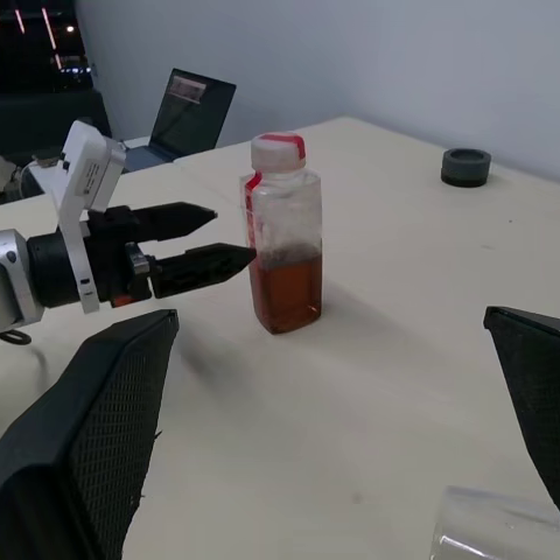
Of the white cap located at (278, 152) and the bottle, the narrower object in reality is the white cap.
For the bottle located at (281, 195) to end up where the white cap located at (278, 152) is, the camera-frame move is 0.2 centimetres to the left, 2.7 centimetres up and 0.9 centimetres back.
